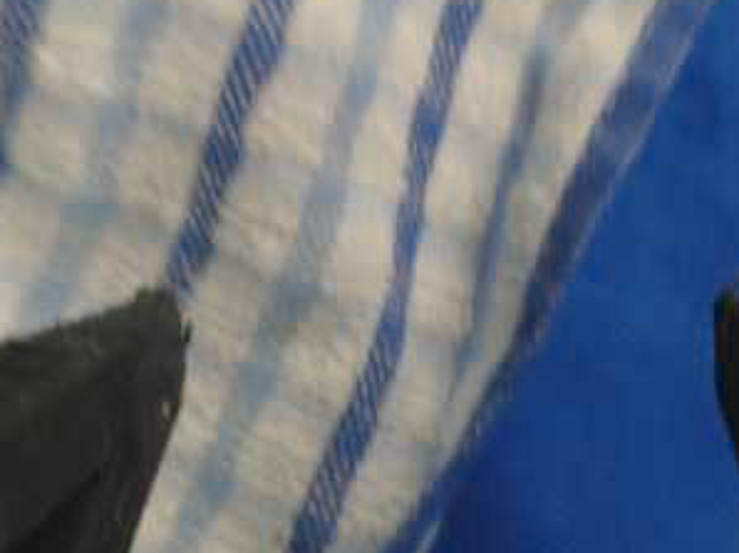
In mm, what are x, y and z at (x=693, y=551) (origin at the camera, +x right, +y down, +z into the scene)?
(42, 36, 204)

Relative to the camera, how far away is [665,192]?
0.711 feet

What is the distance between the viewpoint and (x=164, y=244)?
195 millimetres

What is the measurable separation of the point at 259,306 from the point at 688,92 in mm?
70

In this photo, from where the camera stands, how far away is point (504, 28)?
208 millimetres

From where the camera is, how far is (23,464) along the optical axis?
0.402 feet

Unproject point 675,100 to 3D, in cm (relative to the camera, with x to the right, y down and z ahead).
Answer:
(4.3, -2.5, 22.0)

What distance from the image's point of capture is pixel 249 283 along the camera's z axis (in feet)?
0.643

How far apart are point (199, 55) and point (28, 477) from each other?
0.260ft

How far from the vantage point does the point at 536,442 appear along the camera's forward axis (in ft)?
0.686

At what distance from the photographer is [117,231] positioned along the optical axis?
19.4 centimetres

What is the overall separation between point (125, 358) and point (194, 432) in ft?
0.175

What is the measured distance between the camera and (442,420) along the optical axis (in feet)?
0.668

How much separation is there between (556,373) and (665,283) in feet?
0.064

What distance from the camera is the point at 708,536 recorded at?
20.4 cm

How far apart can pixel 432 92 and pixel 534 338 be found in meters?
0.036

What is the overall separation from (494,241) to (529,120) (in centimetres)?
1.7

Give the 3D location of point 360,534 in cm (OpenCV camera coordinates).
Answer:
(-0.1, 3.3, 20.0)
